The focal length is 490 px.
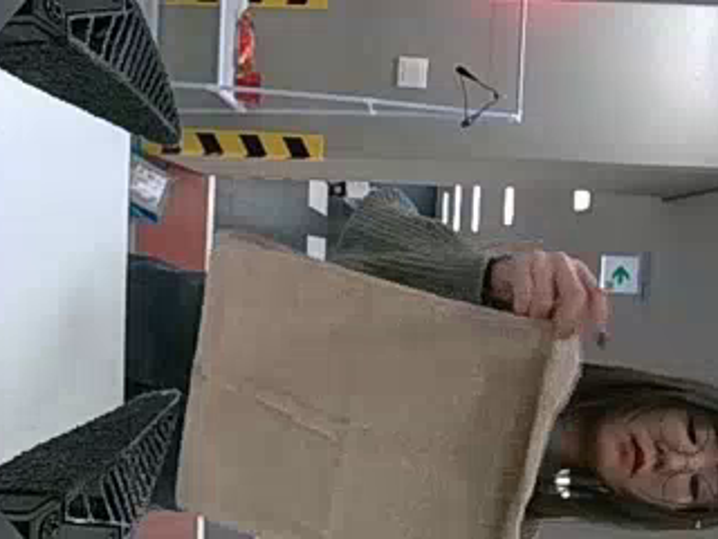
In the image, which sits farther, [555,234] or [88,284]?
[555,234]

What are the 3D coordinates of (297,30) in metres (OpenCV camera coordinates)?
(-0.259, -1.013, 2.052)

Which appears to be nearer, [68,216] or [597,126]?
[68,216]

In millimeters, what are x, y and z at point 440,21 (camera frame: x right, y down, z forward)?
(344, -1038, 2008)

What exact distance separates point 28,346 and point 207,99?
185.6 centimetres

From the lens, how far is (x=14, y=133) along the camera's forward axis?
0.380 m

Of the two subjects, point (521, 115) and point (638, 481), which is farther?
point (521, 115)

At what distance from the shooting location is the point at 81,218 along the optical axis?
18.29 inches

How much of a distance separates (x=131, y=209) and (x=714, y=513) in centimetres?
207.1

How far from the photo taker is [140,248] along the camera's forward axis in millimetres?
2206

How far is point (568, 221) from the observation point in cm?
428.1

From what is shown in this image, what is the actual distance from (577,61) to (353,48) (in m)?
0.935

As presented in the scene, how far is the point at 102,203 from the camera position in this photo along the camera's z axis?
49.4 cm

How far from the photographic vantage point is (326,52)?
6.722 ft

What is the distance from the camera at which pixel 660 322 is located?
2.749 metres

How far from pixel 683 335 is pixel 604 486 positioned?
94.16 inches

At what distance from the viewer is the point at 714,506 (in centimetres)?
56.4
